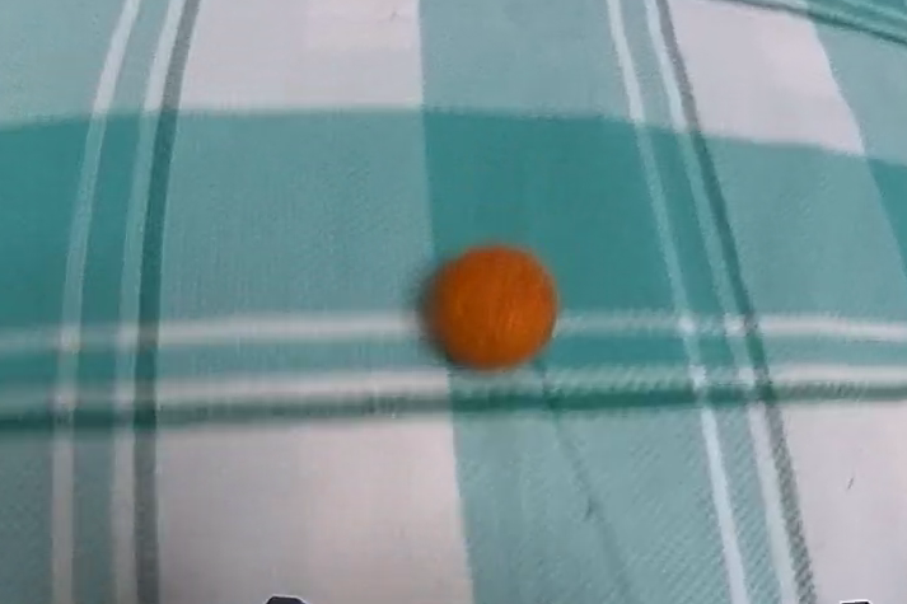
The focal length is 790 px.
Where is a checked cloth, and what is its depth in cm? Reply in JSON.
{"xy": [260, 34], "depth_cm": 22.4}
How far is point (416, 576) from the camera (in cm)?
18.5
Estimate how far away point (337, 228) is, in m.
0.209
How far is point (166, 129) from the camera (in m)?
0.204
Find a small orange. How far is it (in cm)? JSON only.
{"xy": [494, 304], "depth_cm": 19.1}
